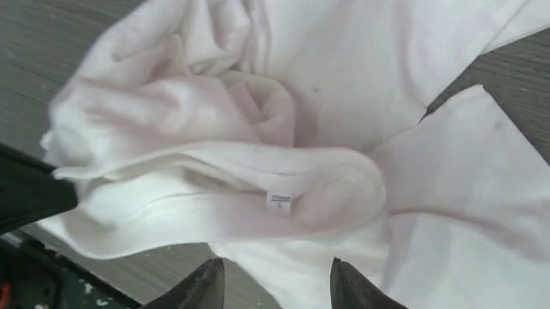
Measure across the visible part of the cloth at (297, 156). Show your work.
True size ≈ 28.1 cm
Endpoints: (46, 156), (537, 156)
Size in pixels = 537 - 46 = 491 px
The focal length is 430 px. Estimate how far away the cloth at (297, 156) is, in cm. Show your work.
Depth = focal length * true size / size in pixels = 430 * 28.1 / 491 = 24.6 cm
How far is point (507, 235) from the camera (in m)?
0.27
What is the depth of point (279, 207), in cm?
23.0
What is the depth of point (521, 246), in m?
0.26
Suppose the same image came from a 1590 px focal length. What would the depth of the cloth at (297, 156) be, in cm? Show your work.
Depth = focal length * true size / size in pixels = 1590 * 28.1 / 491 = 91.0 cm
